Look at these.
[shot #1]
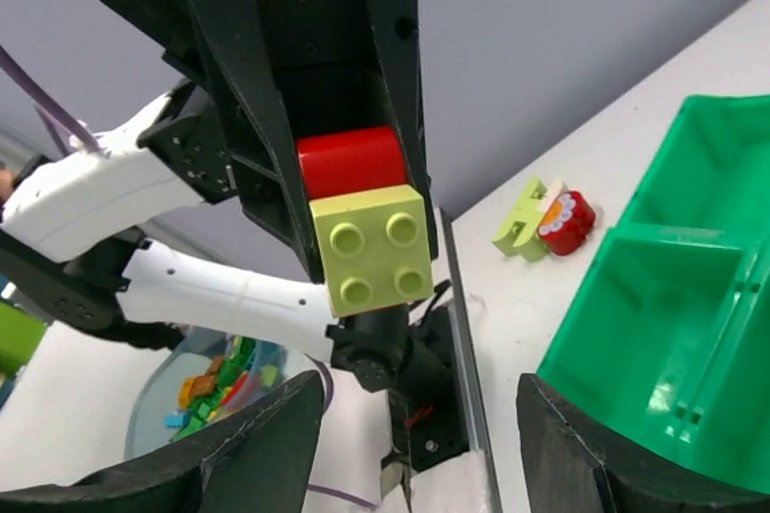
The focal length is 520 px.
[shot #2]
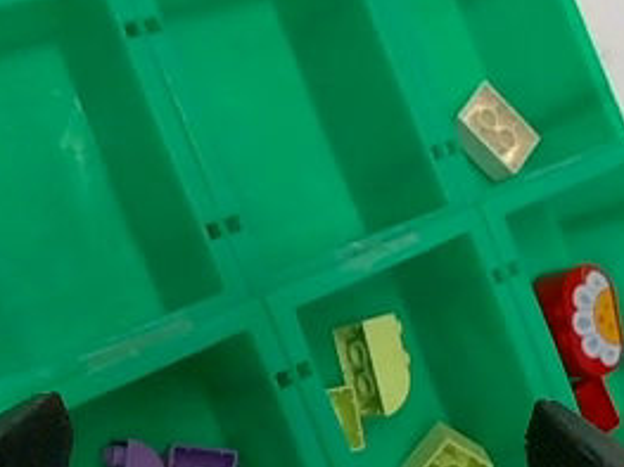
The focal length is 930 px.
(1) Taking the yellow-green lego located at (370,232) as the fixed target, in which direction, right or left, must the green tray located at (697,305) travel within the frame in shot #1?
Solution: left
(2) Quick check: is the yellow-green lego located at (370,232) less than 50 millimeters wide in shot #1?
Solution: yes
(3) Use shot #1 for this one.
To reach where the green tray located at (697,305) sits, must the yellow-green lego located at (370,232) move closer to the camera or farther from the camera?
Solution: farther
